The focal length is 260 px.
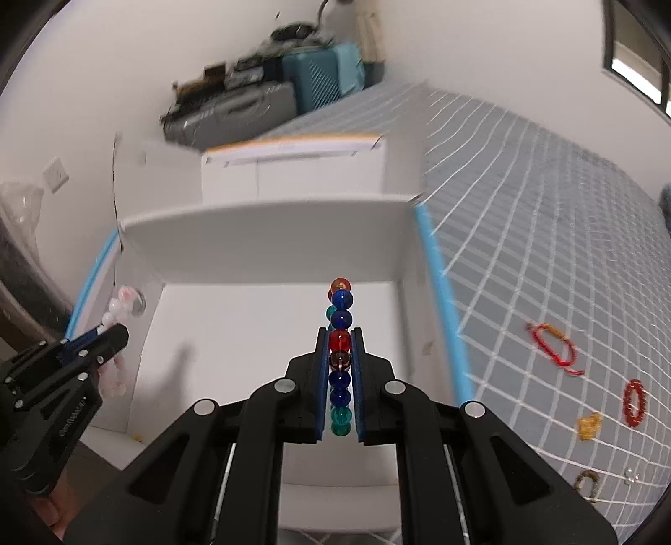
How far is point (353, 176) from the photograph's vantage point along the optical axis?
41.7 cm

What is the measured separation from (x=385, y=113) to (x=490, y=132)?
36.2 centimetres

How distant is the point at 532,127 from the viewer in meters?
0.66

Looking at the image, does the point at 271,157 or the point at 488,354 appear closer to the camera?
the point at 488,354

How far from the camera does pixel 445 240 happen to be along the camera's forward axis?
0.36 metres

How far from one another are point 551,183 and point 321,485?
2.599ft

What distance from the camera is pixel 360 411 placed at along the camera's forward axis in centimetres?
6.8

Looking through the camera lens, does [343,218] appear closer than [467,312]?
Yes

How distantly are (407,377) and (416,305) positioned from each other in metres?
0.07

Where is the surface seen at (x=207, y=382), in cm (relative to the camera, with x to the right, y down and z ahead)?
(-14.2, 11.5, 22.9)

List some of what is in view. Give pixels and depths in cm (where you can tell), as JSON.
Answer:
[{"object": "big bed", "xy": [545, 210], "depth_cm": 42.4}, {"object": "red bead ring", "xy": [634, 403]}, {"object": "red string bracelet", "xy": [554, 348]}]

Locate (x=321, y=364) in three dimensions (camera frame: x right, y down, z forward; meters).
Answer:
(-0.008, 0.033, 0.090)

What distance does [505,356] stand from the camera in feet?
0.77

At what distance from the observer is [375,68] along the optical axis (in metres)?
0.95

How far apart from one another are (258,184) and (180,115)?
0.52 m

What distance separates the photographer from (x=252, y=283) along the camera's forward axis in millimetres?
303

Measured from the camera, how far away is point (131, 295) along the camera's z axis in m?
0.14

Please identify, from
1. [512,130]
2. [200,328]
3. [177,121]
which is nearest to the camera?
[200,328]
